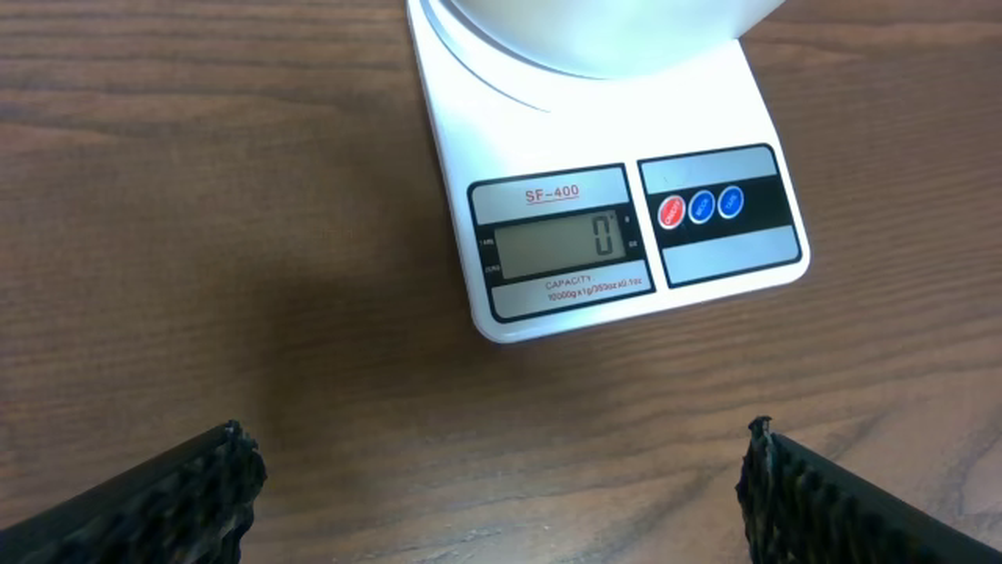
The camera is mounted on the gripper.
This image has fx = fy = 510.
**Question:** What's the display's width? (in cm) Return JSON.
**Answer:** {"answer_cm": 1.9}

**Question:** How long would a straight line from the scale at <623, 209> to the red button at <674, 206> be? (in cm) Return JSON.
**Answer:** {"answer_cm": 2.3}

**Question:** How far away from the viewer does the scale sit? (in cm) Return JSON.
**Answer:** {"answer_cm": 20.8}

